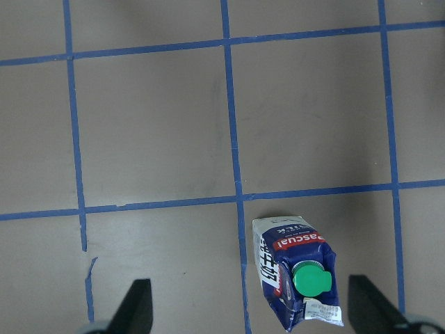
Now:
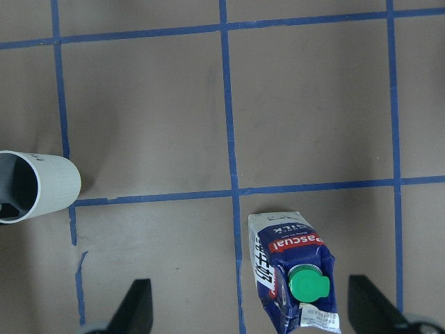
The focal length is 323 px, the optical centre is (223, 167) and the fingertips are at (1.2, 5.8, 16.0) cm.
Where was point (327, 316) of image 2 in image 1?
[329, 309]
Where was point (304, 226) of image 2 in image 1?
[306, 226]
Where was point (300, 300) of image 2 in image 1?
[304, 295]
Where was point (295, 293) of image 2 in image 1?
[299, 288]
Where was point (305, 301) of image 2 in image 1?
[309, 296]
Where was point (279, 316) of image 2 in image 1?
[284, 312]
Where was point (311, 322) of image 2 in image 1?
[315, 315]
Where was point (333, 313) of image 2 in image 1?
[335, 306]
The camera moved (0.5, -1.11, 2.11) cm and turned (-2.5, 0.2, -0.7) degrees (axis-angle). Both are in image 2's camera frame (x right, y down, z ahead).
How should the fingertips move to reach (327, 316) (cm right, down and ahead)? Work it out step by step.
Same point in image 1: (329, 309)
Lens distortion: small
Without the rotation = (329, 309) rotated by (2.5, -0.2, 0.7) degrees = (324, 294)
Shift in y = 294 - 316 = -22 px
Pixels from centre = 294 - 167 = 127 px
Depth = (focal length · move down - pixels from centre · move ahead) / shift = (323 · (-1.11) - 127 · 2.11) / (-22) = (-358.53 - 267.97) / (-22) = -626.5 / (-22) = 28.5 cm
Right of the camera = (x - centre x) · depth / focal length = (327 - 223) · 28.5 / 323 = 9.2 cm
Down from the camera = (y - centre y) · depth / focal length = (316 - 167) · 28.5 / 323 = 13.1 cm
From the fingertips = (right, down, depth) - fingertips = (9.2, 13.1, 28.5) - (1.2, 5.8, 16.0) = (8.0, 7.3, 12.5) cm
Between the fingers? no
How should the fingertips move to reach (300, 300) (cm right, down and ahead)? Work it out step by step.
Same point in image 1: (304, 295)
Lens distortion: small
Without the rotation = (304, 295) rotated by (2.5, -0.2, 0.7) degrees = (300, 280)
Shift in y = 280 - 300 = -20 px
Pixels from centre = 280 - 167 = 113 px
Depth = (focal length · move down - pixels from centre · move ahead) / shift = (323 · (-1.11) - 113 · 2.11) / (-20) = (-358.53 - 238.43) / (-20) = -596.96 / (-20) = 29.8 cm
Right of the camera = (x - centre x) · depth / focal length = (300 - 223) · 29.8 / 323 = 7.1 cm
Down from the camera = (y - centre y) · depth / focal length = (300 - 167) · 29.8 / 323 = 12.3 cm
From the fingertips = (right, down, depth) - fingertips = (7.1, 12.3, 29.8) - (1.2, 5.8, 16.0) = (5.9, 6.5, 13.8) cm
Between the fingers? no
